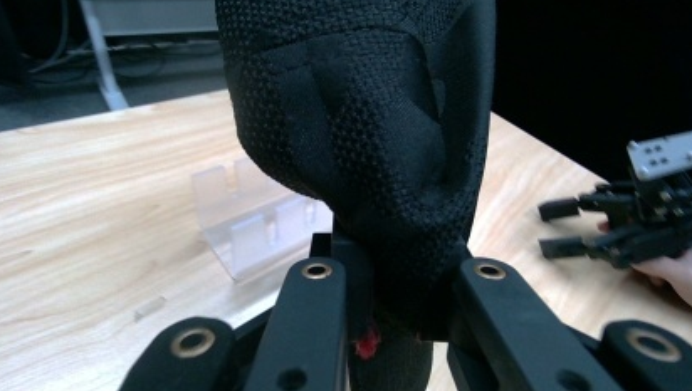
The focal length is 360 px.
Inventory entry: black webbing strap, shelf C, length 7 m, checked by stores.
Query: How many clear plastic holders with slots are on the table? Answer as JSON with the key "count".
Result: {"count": 1}
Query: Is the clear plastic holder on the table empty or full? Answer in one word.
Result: Empty
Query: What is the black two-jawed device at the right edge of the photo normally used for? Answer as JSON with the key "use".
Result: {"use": "gripping and holding objects"}
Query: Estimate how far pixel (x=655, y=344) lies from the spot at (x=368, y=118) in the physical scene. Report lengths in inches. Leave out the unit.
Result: 2.4
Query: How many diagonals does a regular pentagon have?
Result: Five diagonals
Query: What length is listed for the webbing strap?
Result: 7 m
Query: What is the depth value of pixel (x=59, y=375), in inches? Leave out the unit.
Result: 9.2
